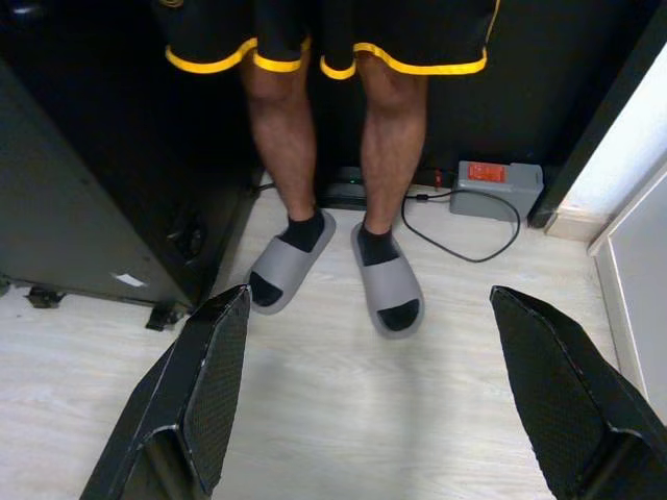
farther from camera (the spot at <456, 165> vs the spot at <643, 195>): The spot at <456, 165>
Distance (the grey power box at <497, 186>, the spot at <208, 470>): 87.3 centimetres
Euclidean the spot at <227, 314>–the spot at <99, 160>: 44.7 centimetres
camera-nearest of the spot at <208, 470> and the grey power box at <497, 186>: The spot at <208, 470>
